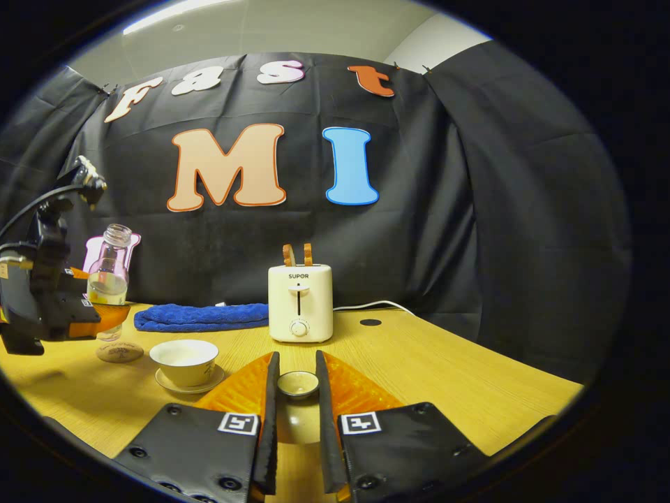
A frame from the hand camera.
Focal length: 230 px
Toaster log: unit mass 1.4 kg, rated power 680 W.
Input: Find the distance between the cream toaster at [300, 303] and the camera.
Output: 40.0 cm
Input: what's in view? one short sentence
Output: A toaster, a blue towel, a white bowl on a saucer, a small cup, a clear bottle held by another robot gripper, and big letters on a black curtain.
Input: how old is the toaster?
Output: Can't tell the toaster's age from a photo.
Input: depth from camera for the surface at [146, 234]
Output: 55.1 cm
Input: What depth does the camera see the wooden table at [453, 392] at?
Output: 19.3 cm
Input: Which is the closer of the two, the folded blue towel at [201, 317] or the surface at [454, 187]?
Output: The folded blue towel at [201, 317]
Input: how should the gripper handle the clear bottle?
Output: Grip gently and keep it upright.
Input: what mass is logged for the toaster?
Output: 1.4 kg
